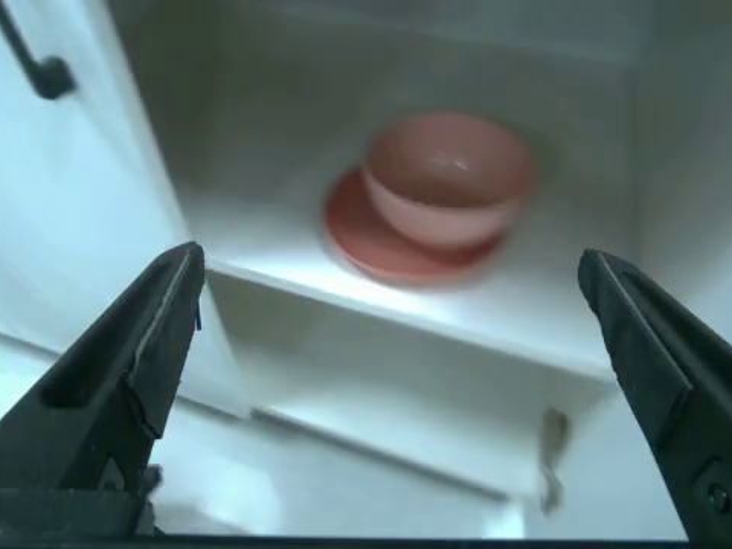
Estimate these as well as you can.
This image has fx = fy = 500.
### Seen from the camera, does the pink bowl at pixel 446,165 appear farther or closer than the black handle?
farther

### The red plate at pixel 388,256 is the destination. Which way should the black handle be pushed: left or right?
right

### Does the pink bowl at pixel 446,165 measure under 340mm across? (Y/N)
Y

### Given the location of the pink bowl at pixel 446,165, what camera-frame translation (left/right, up/down, forward/back) would bring the red plate at pixel 388,256 to it? Give it in mm.
right by 61 / up by 92 / forward by 48

### To put the red plate at pixel 388,256 at the black handle, which way in the frame must it move? Answer with up or down.
up

